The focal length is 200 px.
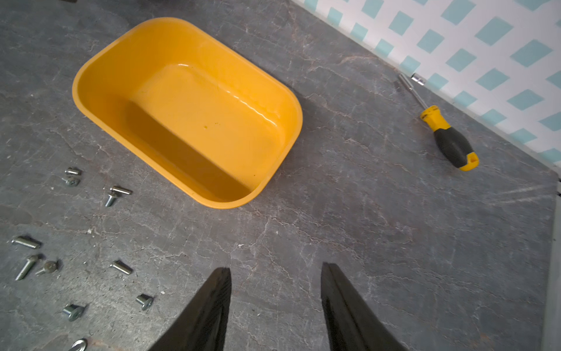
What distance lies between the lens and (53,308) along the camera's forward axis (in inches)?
8.02

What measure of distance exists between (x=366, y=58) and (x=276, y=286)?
0.400 meters

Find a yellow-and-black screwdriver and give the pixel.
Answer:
(449, 139)

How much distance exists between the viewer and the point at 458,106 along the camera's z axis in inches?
15.58

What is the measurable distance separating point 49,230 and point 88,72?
0.175m

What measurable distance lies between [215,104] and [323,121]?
17.3 centimetres

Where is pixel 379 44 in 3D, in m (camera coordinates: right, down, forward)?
(0.218, -0.247, 0.415)

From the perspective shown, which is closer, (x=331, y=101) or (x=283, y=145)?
(x=283, y=145)

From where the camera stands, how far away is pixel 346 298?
6.6cm

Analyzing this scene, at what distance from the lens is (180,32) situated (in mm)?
284

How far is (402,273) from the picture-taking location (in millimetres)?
260

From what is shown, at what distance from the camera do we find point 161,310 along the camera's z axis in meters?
0.215

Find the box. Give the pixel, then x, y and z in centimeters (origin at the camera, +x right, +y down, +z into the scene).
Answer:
(194,115), at (-12.1, -7.5, 29.1)

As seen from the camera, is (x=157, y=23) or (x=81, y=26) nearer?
(x=157, y=23)

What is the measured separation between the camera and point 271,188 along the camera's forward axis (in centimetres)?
27.4

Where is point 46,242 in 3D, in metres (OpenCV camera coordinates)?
(-0.260, 0.077, 0.221)

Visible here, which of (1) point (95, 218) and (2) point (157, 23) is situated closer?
(1) point (95, 218)

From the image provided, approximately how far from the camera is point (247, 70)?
0.876 feet

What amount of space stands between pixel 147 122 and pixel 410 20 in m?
0.477
